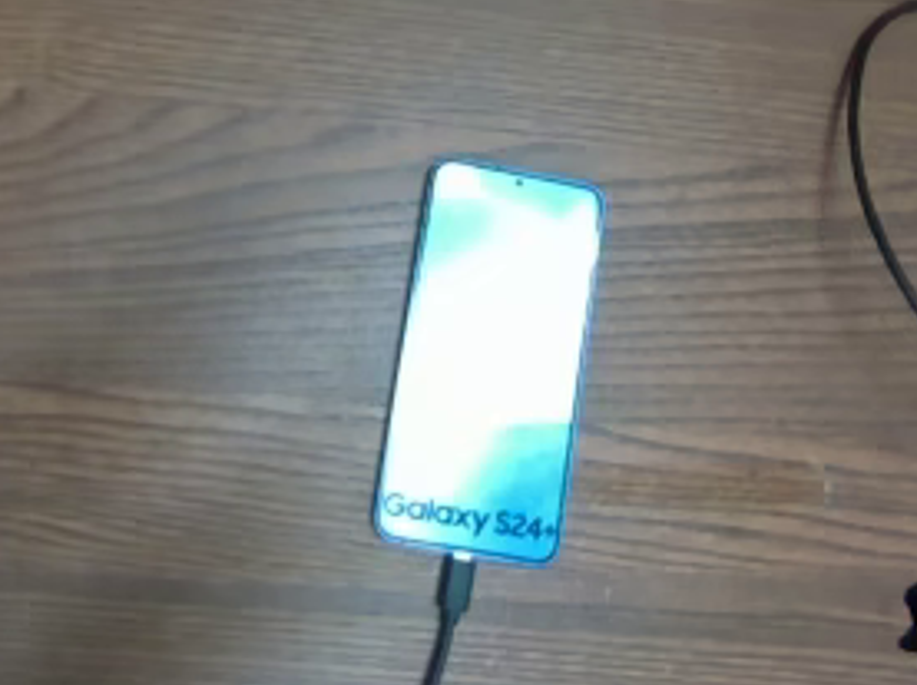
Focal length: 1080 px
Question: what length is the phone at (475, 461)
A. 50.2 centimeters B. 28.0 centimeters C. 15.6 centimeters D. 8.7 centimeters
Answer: C.

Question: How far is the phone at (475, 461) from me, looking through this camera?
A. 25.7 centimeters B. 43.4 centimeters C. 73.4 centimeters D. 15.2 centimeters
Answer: B.

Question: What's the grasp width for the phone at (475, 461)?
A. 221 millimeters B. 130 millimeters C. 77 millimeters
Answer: C.

